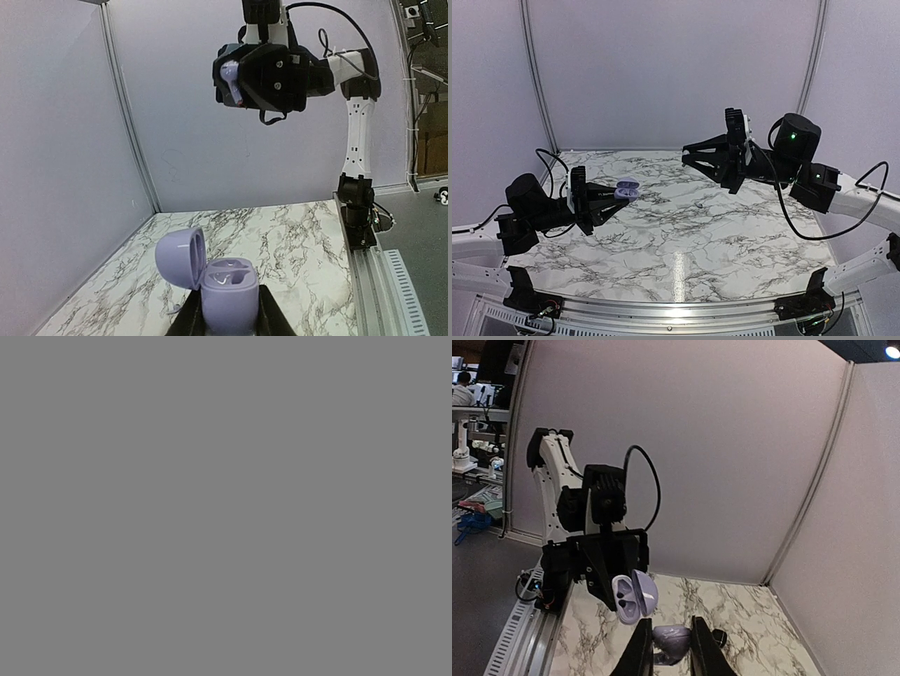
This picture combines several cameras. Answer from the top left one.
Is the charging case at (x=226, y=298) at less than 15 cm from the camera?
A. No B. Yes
B.
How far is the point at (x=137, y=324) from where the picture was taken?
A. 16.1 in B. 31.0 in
A.
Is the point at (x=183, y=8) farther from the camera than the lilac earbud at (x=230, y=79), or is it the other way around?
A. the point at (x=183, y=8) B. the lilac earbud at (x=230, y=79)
A.
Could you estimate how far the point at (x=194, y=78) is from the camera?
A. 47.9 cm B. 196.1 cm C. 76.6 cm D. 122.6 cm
C.
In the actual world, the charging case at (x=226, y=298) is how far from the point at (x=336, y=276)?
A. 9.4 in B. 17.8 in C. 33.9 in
B.
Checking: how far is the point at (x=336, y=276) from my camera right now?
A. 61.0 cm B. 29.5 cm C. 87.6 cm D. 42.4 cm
D.
